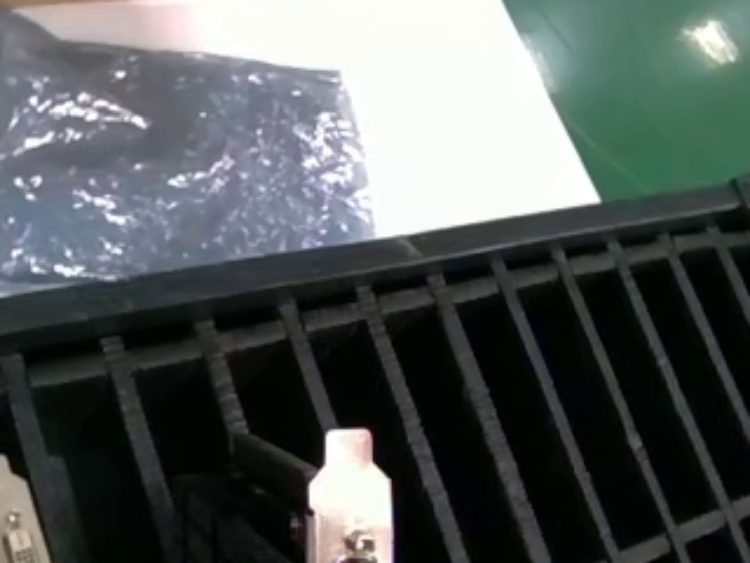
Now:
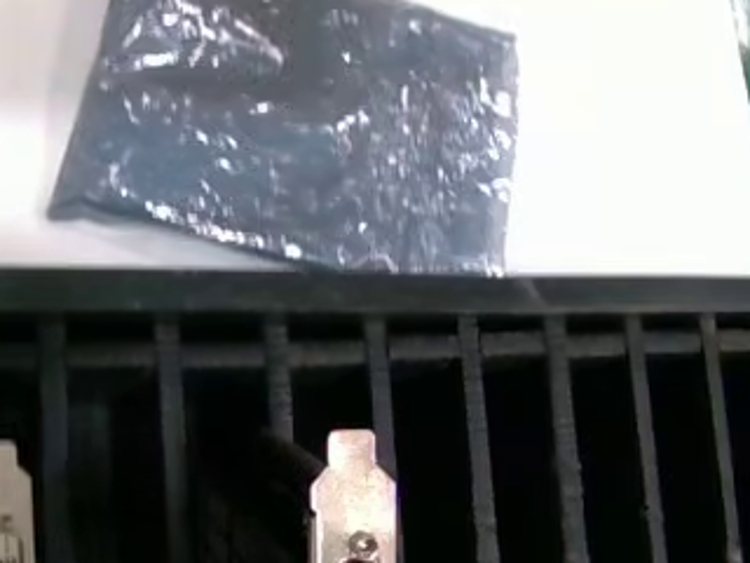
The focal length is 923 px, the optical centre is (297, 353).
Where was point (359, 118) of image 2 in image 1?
[226, 161]
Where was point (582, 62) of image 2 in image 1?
[402, 84]
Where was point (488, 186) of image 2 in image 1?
[350, 198]
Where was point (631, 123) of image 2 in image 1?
[456, 126]
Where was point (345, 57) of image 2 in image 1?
[201, 114]
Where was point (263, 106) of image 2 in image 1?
[140, 165]
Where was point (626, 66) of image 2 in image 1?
[440, 81]
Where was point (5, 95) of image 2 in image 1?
out of view
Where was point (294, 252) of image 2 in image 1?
hidden
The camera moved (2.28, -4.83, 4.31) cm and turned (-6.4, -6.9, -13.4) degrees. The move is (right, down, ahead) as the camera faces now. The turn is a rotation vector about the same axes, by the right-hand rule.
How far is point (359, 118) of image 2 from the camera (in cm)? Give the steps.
Same point in image 1: (226, 161)
Lens distortion: small
With the camera's turn undone = (226, 161) rotated by (6.4, 6.9, 13.4) degrees = (396, 52)
Shift in y = 52 − 118 = -66 px
Pixels from centre = 52 − 353 = -301 px
Depth = (focal length × move down − pixels from centre × move ahead) ÷ shift = (923 × (-4.83) − (-301) × 4.31) ÷ (-66) = (-4458.09 − (-1297.31)) ÷ (-66) = -3160.78 ÷ (-66) = 47.9 cm
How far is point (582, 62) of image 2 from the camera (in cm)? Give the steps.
Same point in image 1: (402, 84)
Lens distortion: small
With the camera's turn undone = (402, 84) rotated by (6.4, 6.9, 13.4) degrees = (599, 8)
Shift in y = 8 − 62 = -54 px
Pixels from centre = 8 − 353 = -345 px
Depth = (focal length × move down − pixels from centre × move ahead) ÷ shift = (923 × (-4.83) − (-345) × 4.31) ÷ (-54) = (-4458.09 − (-1486.95)) ÷ (-54) = -2971.14 ÷ (-54) = 55.0 cm
